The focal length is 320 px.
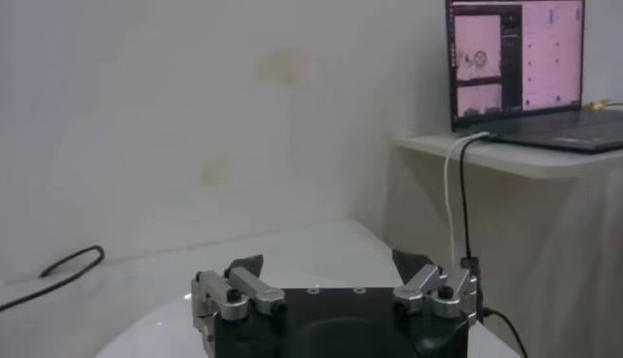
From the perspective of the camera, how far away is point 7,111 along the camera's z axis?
512 mm

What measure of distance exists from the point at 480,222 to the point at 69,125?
87.1 centimetres

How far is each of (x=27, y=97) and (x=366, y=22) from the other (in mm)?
617

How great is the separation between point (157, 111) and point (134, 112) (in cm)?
3.7

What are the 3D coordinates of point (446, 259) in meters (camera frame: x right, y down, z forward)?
(0.342, 0.192, 0.826)

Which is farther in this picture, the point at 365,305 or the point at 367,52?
the point at 367,52

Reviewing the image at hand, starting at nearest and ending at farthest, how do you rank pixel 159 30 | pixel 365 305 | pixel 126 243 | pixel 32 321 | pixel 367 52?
pixel 365 305, pixel 32 321, pixel 159 30, pixel 126 243, pixel 367 52

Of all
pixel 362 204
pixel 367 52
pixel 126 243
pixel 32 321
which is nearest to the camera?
pixel 32 321

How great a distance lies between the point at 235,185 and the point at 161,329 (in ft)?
1.04

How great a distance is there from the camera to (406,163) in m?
0.74

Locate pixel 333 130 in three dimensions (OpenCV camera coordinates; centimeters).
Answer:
(4.1, -11.4, 67.7)

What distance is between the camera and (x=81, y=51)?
0.52m

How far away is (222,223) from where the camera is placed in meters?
0.65

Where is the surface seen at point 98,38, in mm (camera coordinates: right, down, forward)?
(-358, -243, 527)

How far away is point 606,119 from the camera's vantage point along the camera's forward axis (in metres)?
0.56

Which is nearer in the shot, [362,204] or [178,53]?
[178,53]

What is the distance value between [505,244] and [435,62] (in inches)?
19.01

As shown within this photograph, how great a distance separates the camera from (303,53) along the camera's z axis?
0.63 meters

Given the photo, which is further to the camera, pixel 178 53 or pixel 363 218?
pixel 363 218

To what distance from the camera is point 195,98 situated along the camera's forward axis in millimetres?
588

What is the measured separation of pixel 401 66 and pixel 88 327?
0.71 m

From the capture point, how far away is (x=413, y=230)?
0.78 metres

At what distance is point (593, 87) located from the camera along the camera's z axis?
2.571 feet
